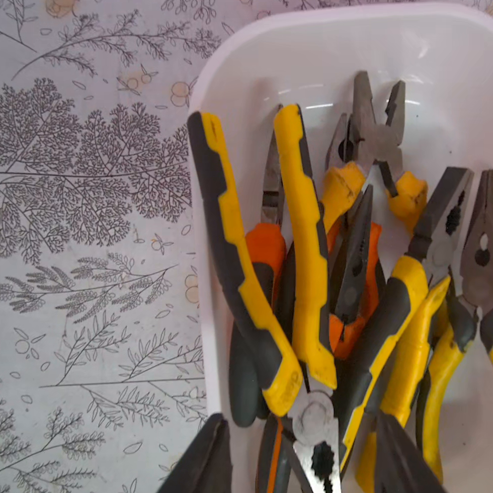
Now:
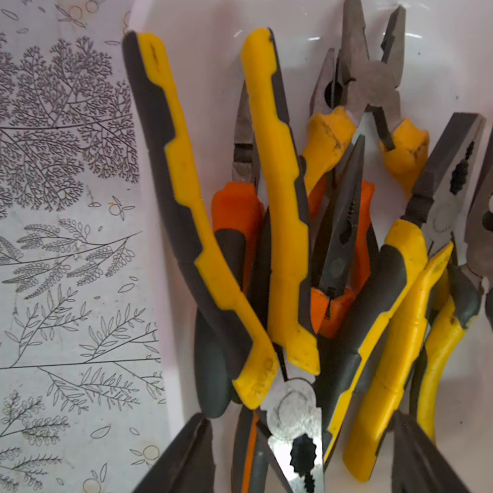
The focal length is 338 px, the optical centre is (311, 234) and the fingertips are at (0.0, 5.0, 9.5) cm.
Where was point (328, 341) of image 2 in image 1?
[342, 362]
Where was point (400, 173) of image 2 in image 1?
[403, 216]
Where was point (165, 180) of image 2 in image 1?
[217, 224]
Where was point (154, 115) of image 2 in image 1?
[210, 173]
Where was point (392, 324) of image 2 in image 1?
[399, 347]
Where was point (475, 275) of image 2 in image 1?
[470, 304]
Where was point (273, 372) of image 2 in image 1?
[298, 384]
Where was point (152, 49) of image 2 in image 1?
[211, 124]
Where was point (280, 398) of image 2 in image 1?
[304, 408]
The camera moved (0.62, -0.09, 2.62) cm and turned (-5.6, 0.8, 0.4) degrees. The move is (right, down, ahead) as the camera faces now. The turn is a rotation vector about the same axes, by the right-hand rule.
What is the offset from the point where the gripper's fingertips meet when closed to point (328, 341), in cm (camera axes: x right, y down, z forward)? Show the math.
In image 1: (342, 362)
Lens distortion: small, but non-square pixels can throw off triangulation
Depth by eye ≈ 15.1 cm
Right of the camera ≈ 0.8 cm
Down from the camera ≈ 4.4 cm
Offset = (right, down, depth) − fingertips = (0.8, 4.4, 15.1) − (0.0, 5.0, 9.5) = (0.8, -0.6, 5.6) cm
Would the fingertips close on that exact spot? no
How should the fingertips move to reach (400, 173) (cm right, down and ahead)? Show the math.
In image 1: (403, 216)
Lens distortion: small
Without the rotation = (403, 216) rotated by (5.6, -0.8, -0.4) degrees = (399, 182)
Disparity in y = 182 − 173 = 9 px, too small to triangulate
Depth by eye ≈ 16.7 cm
Right of the camera ≈ 4.4 cm
Down from the camera ≈ -2.8 cm
Offset = (right, down, depth) − fingertips = (4.4, -2.8, 16.7) − (0.0, 5.0, 9.5) = (4.4, -7.8, 7.2) cm
Would the fingertips close on that exact spot? no
